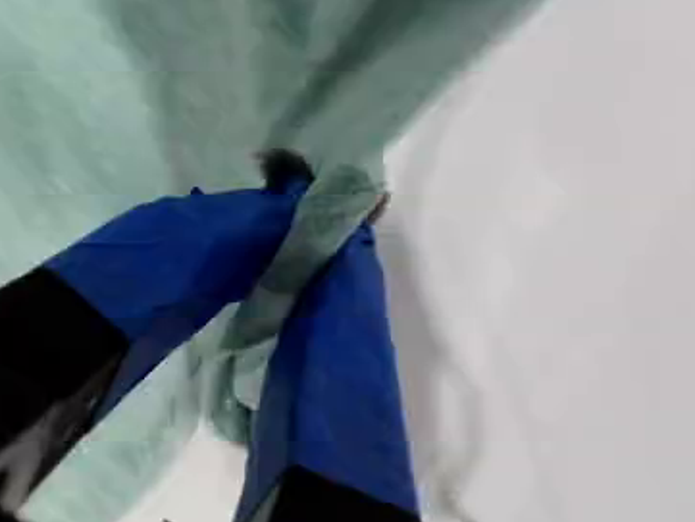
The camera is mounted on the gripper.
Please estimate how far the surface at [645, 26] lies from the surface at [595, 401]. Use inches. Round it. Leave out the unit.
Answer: 4
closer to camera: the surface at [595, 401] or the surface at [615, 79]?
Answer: surface at [615, 79]
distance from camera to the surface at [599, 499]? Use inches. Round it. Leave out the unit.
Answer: 12
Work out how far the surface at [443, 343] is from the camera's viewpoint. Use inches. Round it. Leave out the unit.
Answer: 11
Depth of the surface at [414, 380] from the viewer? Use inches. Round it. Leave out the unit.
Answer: 12
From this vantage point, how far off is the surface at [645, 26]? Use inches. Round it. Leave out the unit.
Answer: 9
